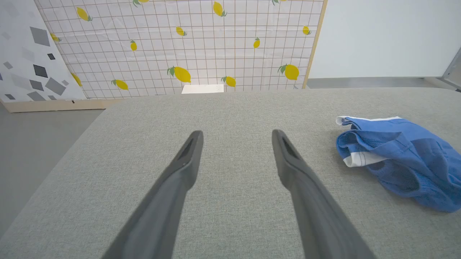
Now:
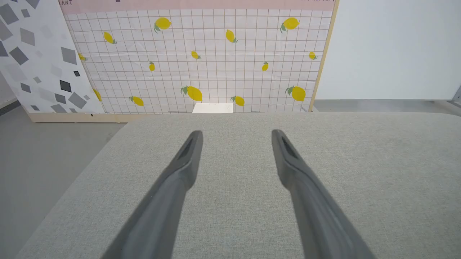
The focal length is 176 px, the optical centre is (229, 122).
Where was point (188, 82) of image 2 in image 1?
[174, 62]
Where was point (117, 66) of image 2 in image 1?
[95, 46]
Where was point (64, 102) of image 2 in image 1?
[41, 89]
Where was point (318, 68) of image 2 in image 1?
[312, 44]
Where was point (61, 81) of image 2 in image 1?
[35, 66]
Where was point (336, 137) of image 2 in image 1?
[335, 113]
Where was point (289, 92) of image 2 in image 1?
[282, 71]
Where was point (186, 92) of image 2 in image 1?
[173, 74]
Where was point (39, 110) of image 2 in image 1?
[15, 99]
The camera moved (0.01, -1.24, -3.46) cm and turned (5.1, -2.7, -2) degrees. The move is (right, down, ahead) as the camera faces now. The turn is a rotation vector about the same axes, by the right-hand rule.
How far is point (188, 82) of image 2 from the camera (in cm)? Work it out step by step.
Match in image 1: (174, 62)
Lens distortion: small
Without the rotation = (174, 62) rotated by (-5.1, 2.7, 2) degrees = (186, 78)
Parallax in y = 78 - 82 = -4 px, too small to triangulate
Depth by eye ≈ 95.7 cm
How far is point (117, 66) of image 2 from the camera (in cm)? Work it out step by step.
Match in image 1: (95, 46)
Lens distortion: small
Without the rotation = (95, 46) rotated by (-5.1, 2.7, 2) degrees = (114, 62)
Parallax in y = 62 - 66 = -4 px, too small to triangulate
Depth by eye ≈ 90.8 cm
